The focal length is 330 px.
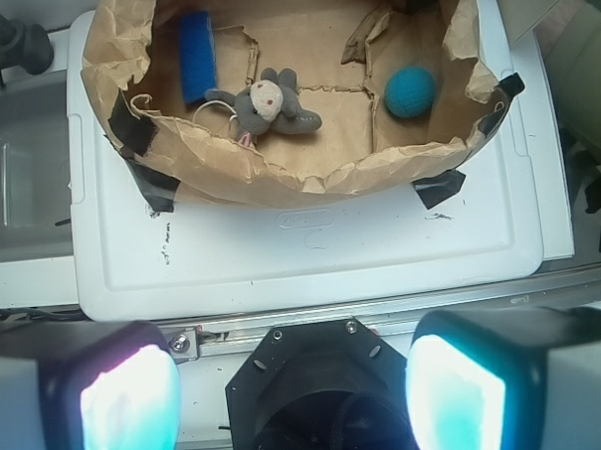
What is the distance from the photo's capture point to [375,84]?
29.0 centimetres

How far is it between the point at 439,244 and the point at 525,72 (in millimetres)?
183

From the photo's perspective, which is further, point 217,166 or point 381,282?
point 381,282

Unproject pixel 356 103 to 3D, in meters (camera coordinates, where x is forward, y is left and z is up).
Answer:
(0.294, -0.050, 0.108)

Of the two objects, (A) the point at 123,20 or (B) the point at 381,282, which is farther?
(B) the point at 381,282

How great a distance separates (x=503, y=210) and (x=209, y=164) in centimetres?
25.5

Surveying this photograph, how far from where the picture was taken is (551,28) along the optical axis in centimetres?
29.5

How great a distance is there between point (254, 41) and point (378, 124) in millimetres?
131

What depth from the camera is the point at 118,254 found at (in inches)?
10.88

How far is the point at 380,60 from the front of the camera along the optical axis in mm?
291

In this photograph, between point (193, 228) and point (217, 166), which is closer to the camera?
point (217, 166)

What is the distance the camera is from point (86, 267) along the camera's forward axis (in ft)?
0.90

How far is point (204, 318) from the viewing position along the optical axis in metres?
0.28

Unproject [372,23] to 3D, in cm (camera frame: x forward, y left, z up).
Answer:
(28.1, -6.3, 17.6)

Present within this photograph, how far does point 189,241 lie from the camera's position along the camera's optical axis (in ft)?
0.92

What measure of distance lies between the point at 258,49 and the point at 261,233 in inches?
6.48

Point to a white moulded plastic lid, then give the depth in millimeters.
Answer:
(304, 251), 281 millimeters

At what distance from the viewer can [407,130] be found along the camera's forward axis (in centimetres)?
29.0
